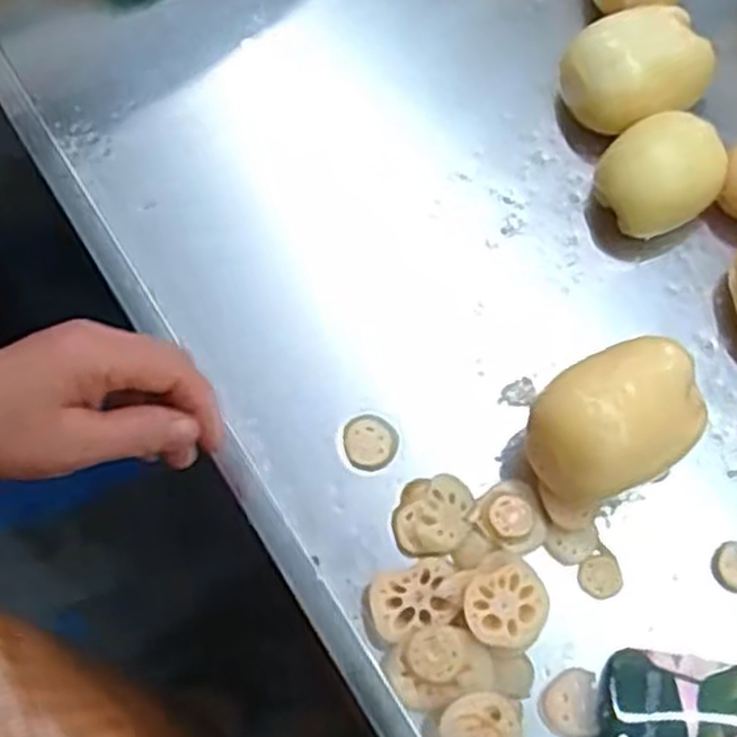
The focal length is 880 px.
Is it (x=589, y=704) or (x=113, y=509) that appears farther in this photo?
(x=113, y=509)

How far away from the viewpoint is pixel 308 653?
4.180 ft

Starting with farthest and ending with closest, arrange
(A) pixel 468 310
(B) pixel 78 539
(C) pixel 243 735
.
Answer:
(B) pixel 78 539 → (C) pixel 243 735 → (A) pixel 468 310

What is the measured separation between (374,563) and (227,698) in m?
0.809

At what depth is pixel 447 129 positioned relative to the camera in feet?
2.009

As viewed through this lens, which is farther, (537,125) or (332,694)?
(332,694)

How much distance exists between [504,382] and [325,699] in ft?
2.743

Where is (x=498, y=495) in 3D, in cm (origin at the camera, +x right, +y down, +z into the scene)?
(7.7, 7.4, 51.4)

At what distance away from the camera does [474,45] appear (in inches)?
25.89

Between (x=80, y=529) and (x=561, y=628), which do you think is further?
(x=80, y=529)

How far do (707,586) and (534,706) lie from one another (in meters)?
0.123

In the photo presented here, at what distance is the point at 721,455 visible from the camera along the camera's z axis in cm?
53.3

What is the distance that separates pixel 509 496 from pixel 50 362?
10.47 inches

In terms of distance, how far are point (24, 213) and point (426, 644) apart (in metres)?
1.078

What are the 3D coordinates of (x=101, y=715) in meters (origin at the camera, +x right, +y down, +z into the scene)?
(-0.108, 0.140, 0.356)

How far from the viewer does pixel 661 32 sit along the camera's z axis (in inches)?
22.75

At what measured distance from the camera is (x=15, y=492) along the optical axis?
119.2cm

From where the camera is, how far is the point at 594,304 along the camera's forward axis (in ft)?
1.870

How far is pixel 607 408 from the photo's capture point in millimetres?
468

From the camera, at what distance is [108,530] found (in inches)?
55.56

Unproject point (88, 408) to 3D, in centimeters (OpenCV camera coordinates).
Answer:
(-12.7, 1.8, 40.0)

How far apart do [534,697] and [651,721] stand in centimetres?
6.3

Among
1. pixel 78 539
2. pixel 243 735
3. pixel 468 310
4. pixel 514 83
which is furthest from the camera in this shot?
pixel 78 539
